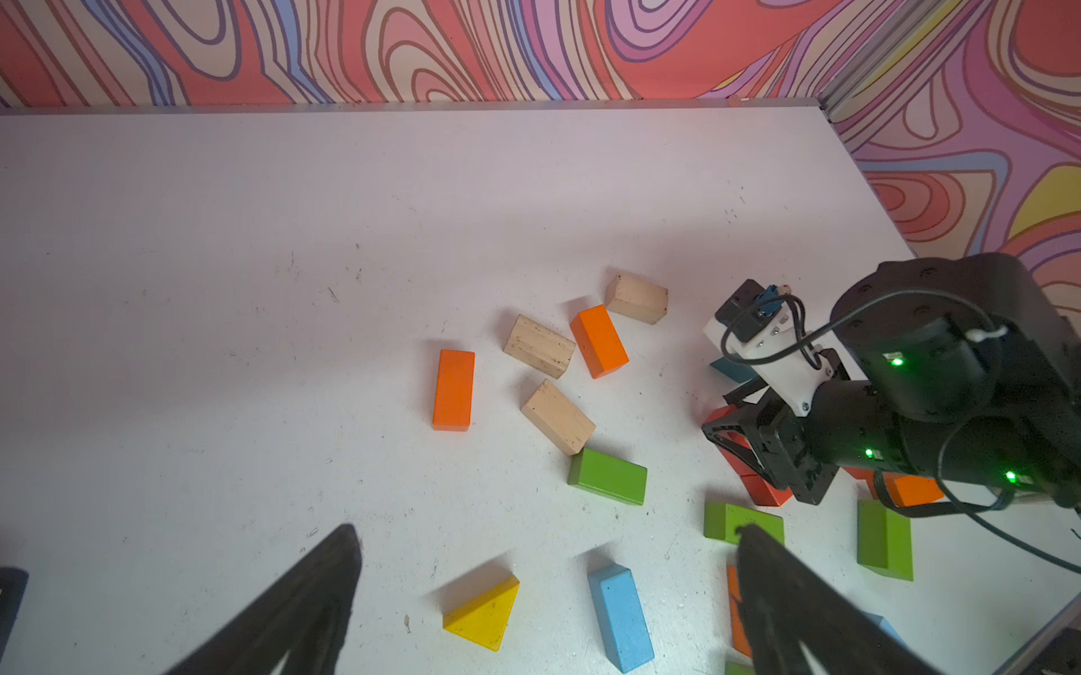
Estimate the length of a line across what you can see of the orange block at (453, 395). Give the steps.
True size ≈ 6.1 cm
Endpoints: (450, 430), (457, 351)
Size in the image = sqrt((457 - 450)^2 + (430 - 351)^2) = 79 px
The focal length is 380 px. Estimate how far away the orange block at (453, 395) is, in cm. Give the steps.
Depth = focal length * true size / size in the image = 380 * 6.1 / 79 = 29.3 cm
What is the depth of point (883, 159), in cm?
65.1
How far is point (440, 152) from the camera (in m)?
0.430
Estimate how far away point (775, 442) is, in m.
0.275
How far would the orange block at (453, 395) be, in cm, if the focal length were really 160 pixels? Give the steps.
Depth = focal length * true size / size in the image = 160 * 6.1 / 79 = 12.4 cm
